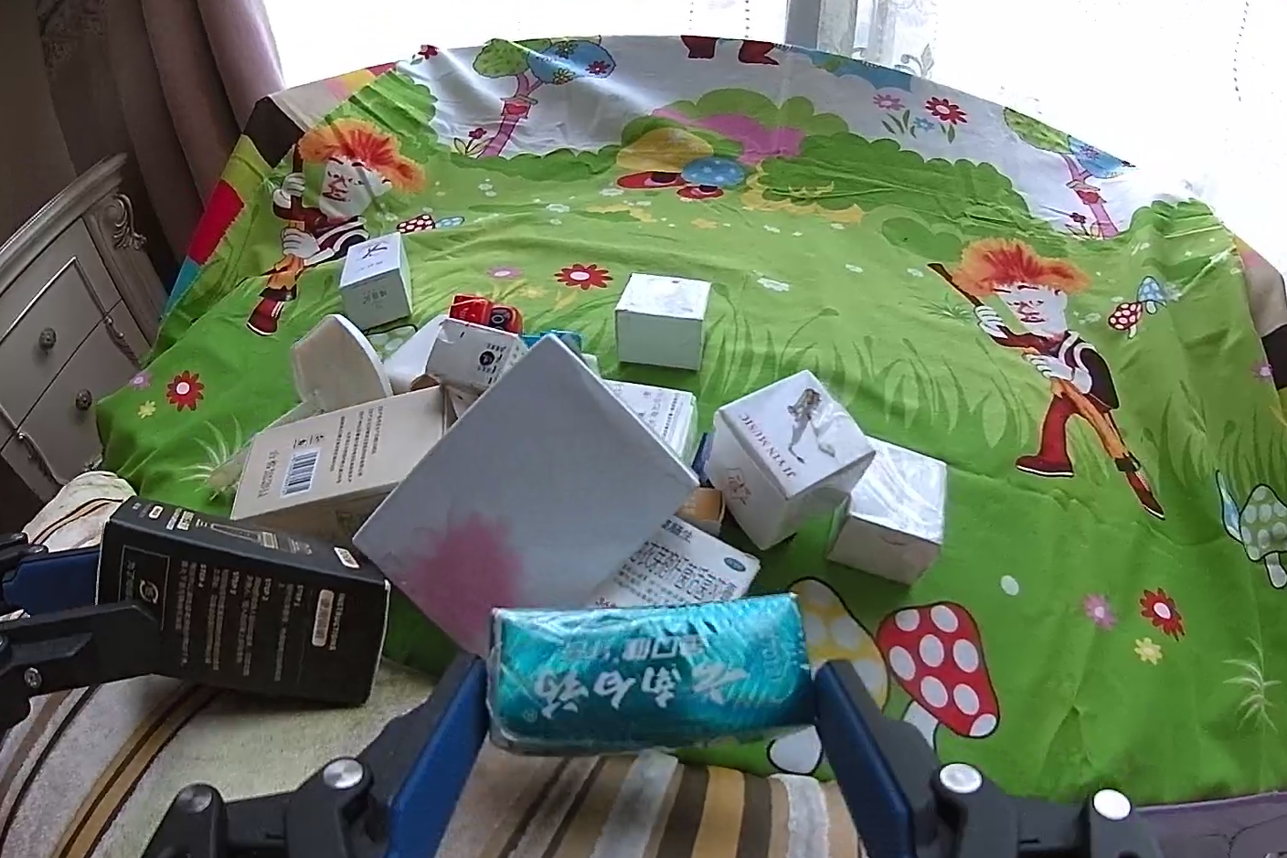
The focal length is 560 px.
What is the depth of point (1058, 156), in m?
0.38
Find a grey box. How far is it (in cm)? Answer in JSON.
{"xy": [528, 494], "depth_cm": 16.1}
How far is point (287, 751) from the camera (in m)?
0.12
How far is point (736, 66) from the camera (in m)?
0.44
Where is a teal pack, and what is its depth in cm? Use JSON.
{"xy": [652, 672], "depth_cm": 11.3}
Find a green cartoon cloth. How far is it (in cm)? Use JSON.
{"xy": [1013, 513], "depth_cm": 23.7}
